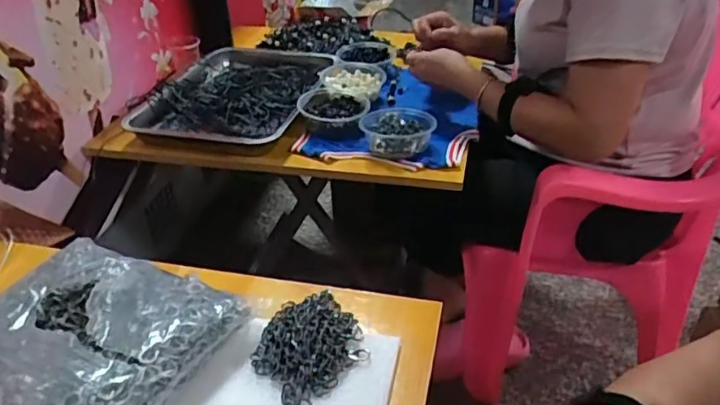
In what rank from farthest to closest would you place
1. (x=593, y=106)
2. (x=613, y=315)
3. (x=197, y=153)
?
1. (x=613, y=315)
2. (x=197, y=153)
3. (x=593, y=106)

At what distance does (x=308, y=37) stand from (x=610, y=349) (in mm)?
859

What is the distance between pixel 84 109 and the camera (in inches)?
35.67

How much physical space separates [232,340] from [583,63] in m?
0.529

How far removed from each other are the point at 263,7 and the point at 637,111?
1019 mm

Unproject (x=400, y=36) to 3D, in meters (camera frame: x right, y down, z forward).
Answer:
(0.082, -0.338, 1.169)

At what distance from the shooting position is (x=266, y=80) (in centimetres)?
103.6

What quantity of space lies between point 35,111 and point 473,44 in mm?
698

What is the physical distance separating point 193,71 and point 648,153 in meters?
0.795

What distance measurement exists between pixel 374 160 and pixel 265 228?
0.696 metres

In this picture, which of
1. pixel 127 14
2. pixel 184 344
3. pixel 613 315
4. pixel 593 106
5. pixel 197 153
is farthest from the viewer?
pixel 613 315

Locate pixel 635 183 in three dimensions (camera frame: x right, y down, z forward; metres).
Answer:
(0.386, -0.027, 0.804)

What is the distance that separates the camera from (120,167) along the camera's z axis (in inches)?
37.80

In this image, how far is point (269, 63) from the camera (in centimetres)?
108.4

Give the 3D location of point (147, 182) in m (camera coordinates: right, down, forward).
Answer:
(-0.452, -0.042, 1.221)

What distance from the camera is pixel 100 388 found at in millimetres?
463

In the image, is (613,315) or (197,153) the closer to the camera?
(197,153)

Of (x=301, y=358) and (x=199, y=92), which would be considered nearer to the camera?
(x=301, y=358)

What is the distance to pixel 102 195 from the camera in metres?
0.965

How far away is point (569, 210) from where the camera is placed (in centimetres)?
83.0

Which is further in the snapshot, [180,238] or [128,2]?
[180,238]

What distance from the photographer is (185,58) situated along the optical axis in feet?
3.536

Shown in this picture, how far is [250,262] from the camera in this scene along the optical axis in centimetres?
144.5
